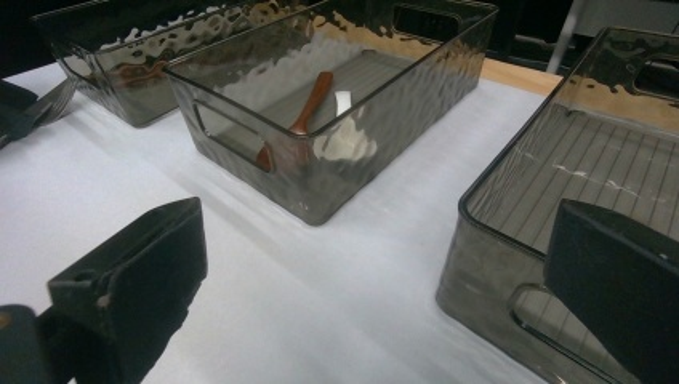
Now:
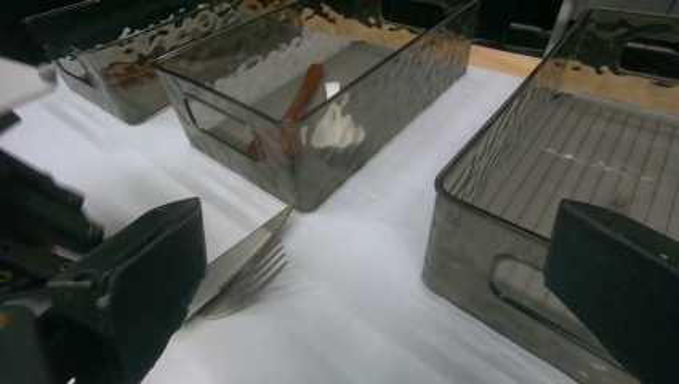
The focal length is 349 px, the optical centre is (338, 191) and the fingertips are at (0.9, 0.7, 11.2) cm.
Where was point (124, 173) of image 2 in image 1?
[128, 178]
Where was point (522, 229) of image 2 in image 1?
[542, 254]
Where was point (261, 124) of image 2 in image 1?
[274, 135]
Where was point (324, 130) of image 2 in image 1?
[337, 143]
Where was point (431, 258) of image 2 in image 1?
[447, 279]
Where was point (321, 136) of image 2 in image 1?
[334, 149]
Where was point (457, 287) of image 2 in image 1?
[473, 311]
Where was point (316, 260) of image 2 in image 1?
[324, 275]
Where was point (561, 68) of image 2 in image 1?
[575, 85]
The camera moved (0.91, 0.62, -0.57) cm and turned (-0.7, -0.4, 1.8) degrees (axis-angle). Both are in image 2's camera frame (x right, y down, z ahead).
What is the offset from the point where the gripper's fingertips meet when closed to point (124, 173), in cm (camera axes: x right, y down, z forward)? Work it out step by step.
In image 1: (128, 178)
Lens distortion: small
Without the rotation = (128, 178) rotated by (0.7, 0.4, -1.8) degrees = (131, 180)
Shift in x = 131 - 124 = 7 px, too small to triangulate
Depth ≈ 29.0 cm
Right of the camera ≈ -18.0 cm
Down from the camera ≈ -1.5 cm
Offset = (right, down, depth) - fingertips = (-18.0, -1.5, 29.0) - (0.9, 0.7, 11.2) = (-18.9, -2.2, 17.8) cm
Would the fingertips close on that exact spot? no
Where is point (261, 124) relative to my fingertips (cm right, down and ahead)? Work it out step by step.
In image 1: (274, 135)
Lens distortion: small
Without the rotation = (274, 135) rotated by (0.7, 0.4, -1.8) degrees = (275, 133)
Shift in x = 275 - 261 = 14 px
Pixels from centre = 275 - 338 = -63 px
Depth = (focal length × move right - pixels from centre × move ahead) / shift = (349 × 0.91 - (-63) × (-0.57)) / 14 = (317.59 - 35.91) / 14 = 281.68 / 14 = 20.1 cm
Right of the camera = (x - centre x) × depth / focal length = (261 - 338) × 20.1 / 349 = -4.4 cm
Down from the camera = (y - centre y) × depth / focal length = (124 - 191) × 20.1 / 349 = -3.9 cm
Offset = (right, down, depth) - fingertips = (-4.4, -3.9, 20.1) - (0.9, 0.7, 11.2) = (-5.3, -4.6, 8.9) cm
Would the fingertips close on that exact spot? no
